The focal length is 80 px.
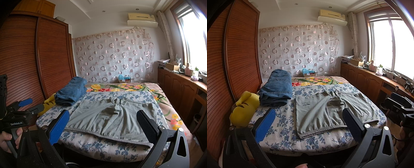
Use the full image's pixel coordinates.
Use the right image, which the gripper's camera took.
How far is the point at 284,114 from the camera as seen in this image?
1.085 feet

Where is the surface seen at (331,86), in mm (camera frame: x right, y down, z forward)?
(180, -8, 597)

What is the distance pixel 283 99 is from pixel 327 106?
21.8 centimetres

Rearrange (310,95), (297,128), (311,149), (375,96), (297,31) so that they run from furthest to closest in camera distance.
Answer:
(297,31), (375,96), (310,95), (297,128), (311,149)

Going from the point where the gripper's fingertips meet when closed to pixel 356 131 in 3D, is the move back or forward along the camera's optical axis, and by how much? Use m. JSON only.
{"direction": "back", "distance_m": 0.065}

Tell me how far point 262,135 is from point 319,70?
2.227 m

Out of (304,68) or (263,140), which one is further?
(304,68)

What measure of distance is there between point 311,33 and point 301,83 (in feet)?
4.828

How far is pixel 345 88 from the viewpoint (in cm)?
55.0

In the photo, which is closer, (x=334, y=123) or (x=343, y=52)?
(x=334, y=123)

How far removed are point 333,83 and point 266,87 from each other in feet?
3.701

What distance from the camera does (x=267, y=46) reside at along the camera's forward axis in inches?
68.94

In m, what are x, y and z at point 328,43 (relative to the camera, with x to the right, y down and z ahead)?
(0.547, -1.198, 1.913)

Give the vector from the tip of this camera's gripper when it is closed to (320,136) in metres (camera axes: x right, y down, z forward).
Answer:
(0.041, 0.133, 0.101)

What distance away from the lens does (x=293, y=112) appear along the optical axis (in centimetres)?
34.4

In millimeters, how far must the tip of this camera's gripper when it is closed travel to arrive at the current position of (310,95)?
345

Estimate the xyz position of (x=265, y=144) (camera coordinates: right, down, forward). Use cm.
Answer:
(-13.9, 18.9, 18.2)

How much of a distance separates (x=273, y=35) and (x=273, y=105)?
209.3 centimetres

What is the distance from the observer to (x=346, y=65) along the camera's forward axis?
6.440 ft

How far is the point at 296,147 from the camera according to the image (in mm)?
192

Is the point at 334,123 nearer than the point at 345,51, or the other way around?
the point at 334,123

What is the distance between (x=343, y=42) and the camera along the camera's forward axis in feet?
6.335

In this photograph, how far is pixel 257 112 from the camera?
319 mm

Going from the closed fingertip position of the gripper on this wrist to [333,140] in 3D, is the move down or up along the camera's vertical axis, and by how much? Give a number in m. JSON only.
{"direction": "down", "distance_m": 0.141}

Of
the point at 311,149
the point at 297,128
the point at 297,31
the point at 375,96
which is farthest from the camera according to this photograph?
the point at 297,31

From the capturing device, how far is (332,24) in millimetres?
1677

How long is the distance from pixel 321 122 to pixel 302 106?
13.4 cm
